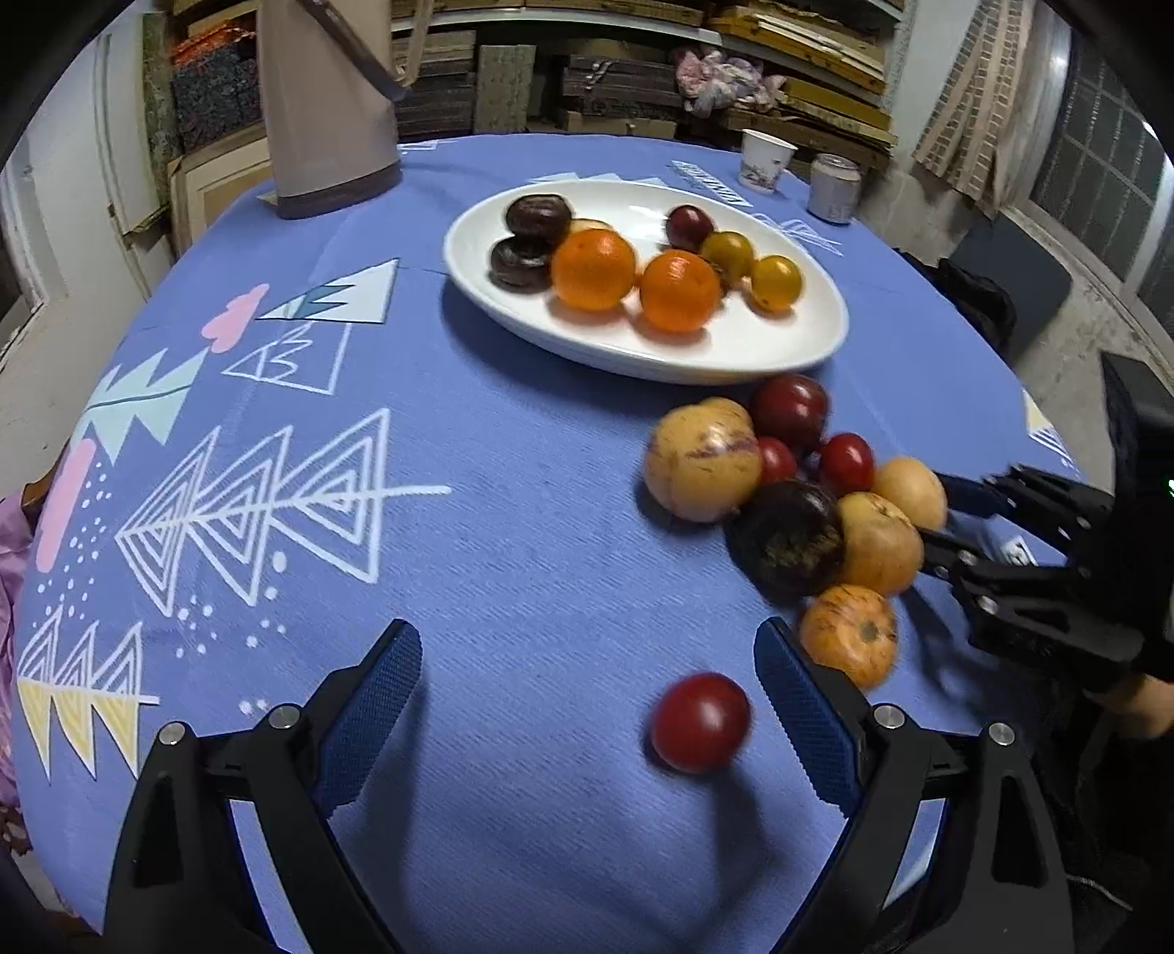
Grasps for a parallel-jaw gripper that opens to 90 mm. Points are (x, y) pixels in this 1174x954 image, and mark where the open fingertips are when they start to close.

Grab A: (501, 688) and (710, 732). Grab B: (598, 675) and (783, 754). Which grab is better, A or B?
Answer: B

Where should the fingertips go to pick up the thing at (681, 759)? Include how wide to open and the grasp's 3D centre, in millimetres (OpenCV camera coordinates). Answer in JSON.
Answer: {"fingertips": [[671, 650], [711, 799]], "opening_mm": 53, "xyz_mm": [33, 72, 129]}

